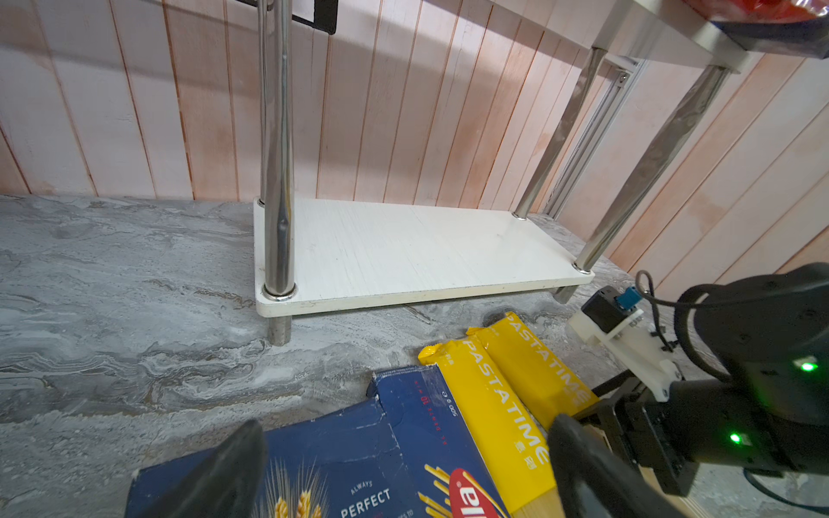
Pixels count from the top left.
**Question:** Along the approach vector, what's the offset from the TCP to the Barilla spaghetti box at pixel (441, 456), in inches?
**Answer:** The Barilla spaghetti box at pixel (441, 456): 2.8 inches.

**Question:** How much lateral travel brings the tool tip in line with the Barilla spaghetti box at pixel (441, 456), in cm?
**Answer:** 2.6 centimetres right.

